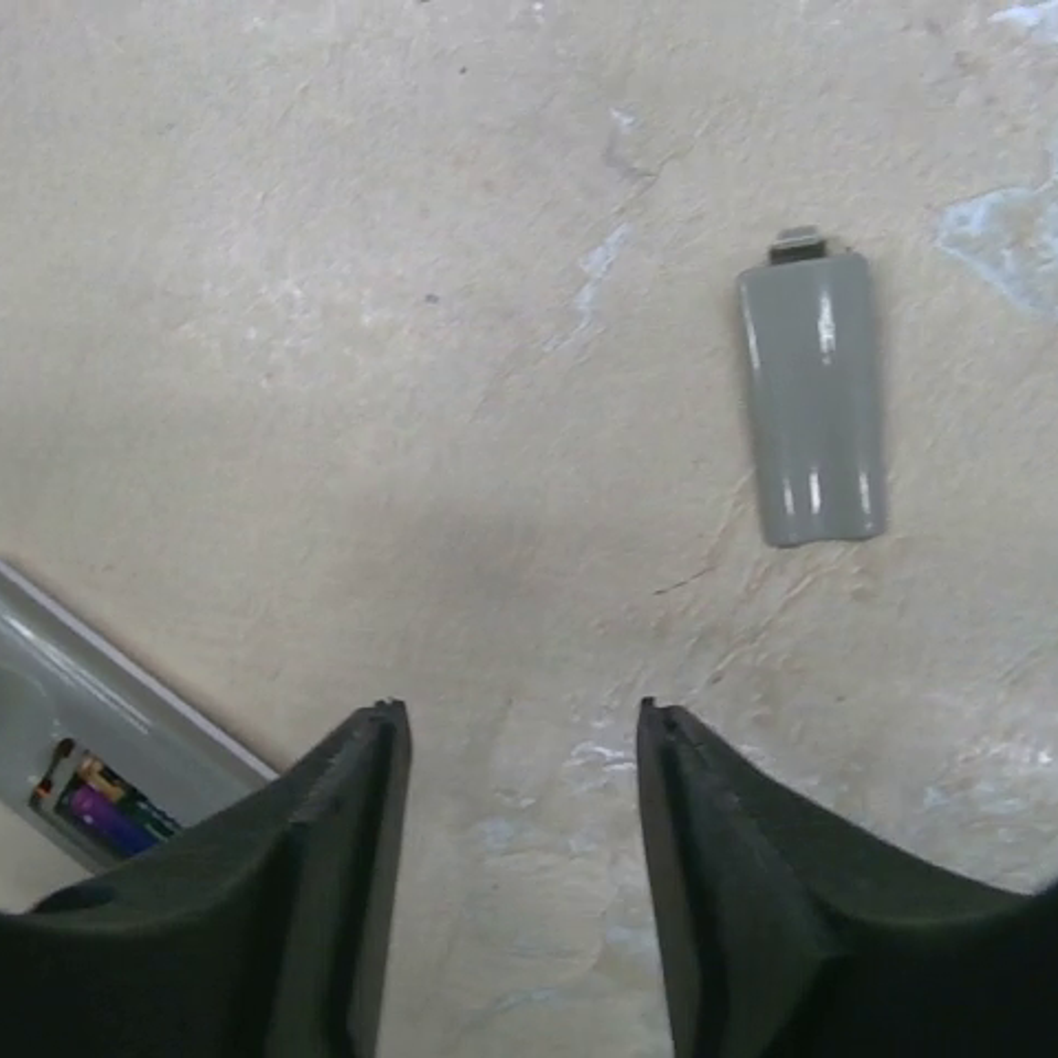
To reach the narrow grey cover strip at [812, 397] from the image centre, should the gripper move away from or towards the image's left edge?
away from

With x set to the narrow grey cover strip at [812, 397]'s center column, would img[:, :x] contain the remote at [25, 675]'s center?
yes

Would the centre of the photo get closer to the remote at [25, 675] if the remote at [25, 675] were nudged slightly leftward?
no

